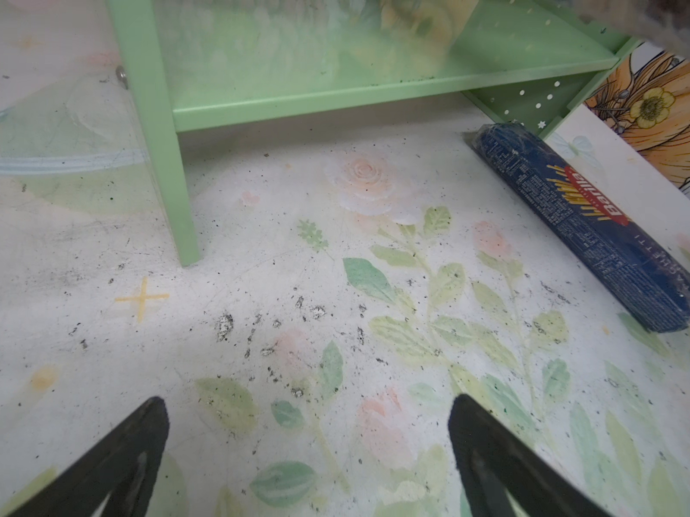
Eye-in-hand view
What's the depth to the point at (159, 350)?
a) 28.7 centimetres
b) 6.7 centimetres
c) 10.9 centimetres
d) 17.7 centimetres
d
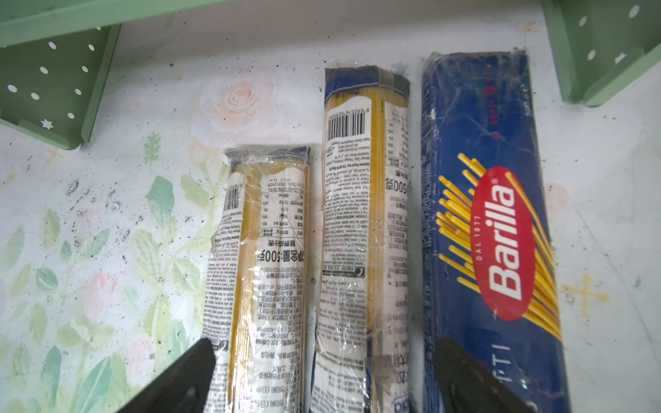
What's the depth to the point at (62, 44)?
a) 26.3 centimetres
b) 12.1 centimetres
c) 2.5 centimetres
d) 5.5 centimetres
a
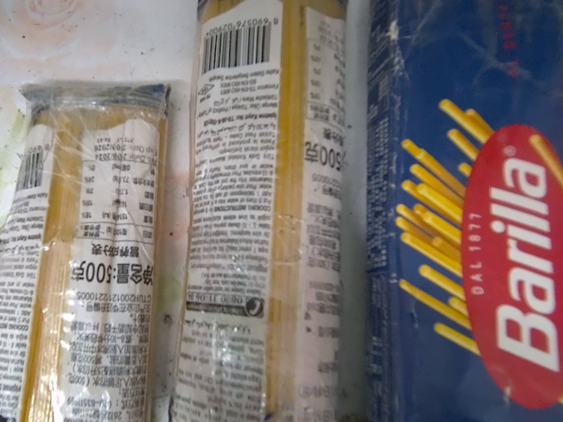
What's the depth to the point at (235, 418)?
a) 13.2 centimetres
b) 26.0 centimetres
c) 51.3 centimetres
a
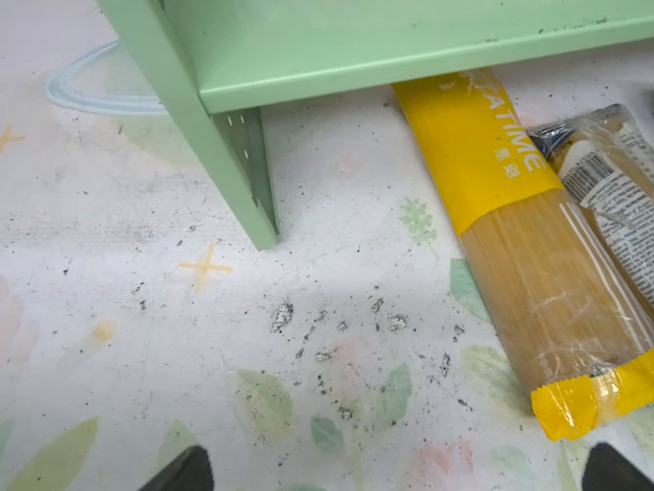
What's the depth to the point at (257, 483)?
a) 34.4 centimetres
b) 12.4 centimetres
c) 20.6 centimetres
c
